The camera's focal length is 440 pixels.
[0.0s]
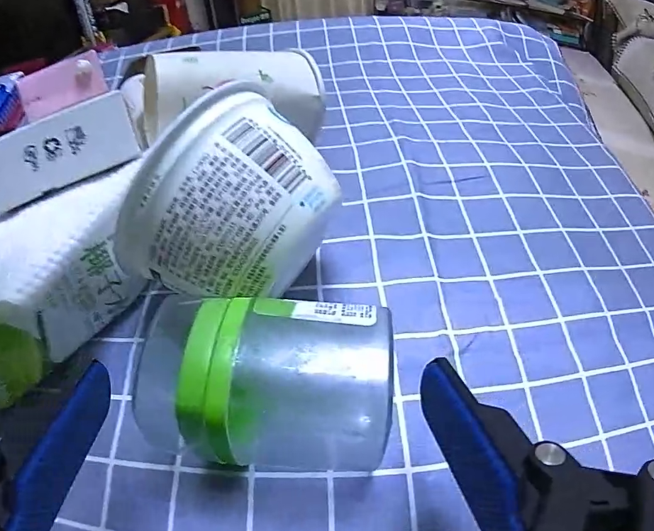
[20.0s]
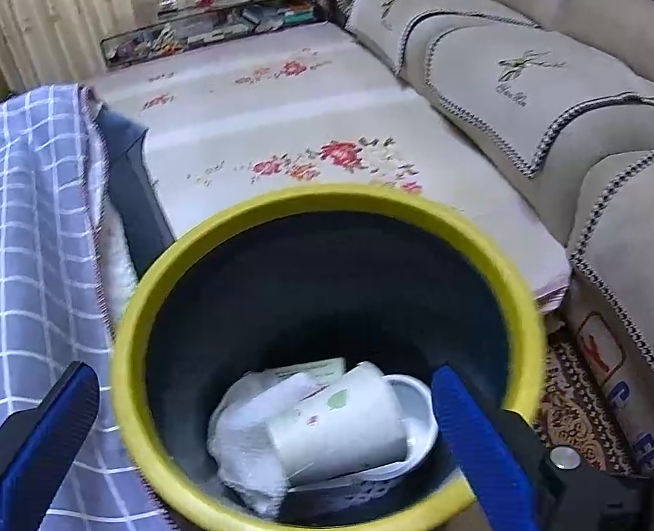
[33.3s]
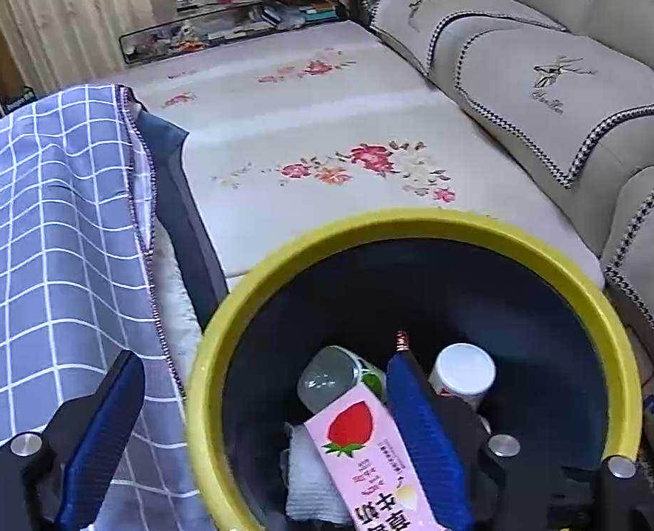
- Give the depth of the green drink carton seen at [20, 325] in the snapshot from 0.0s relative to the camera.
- 0.127 meters
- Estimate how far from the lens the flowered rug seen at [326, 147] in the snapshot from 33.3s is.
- 1.211 meters
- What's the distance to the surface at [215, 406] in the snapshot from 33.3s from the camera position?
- 0.198 meters
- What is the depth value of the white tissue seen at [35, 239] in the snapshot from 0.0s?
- 0.132 meters
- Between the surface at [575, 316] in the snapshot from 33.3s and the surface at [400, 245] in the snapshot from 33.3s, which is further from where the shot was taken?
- the surface at [400, 245] in the snapshot from 33.3s
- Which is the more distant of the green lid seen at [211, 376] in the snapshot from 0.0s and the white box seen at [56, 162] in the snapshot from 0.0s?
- the white box
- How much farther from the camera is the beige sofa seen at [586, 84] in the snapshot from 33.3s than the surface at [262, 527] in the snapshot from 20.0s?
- 0.638 meters
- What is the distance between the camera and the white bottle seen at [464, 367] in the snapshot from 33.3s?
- 0.301 meters
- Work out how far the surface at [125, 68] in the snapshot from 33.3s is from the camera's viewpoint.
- 2.062 meters
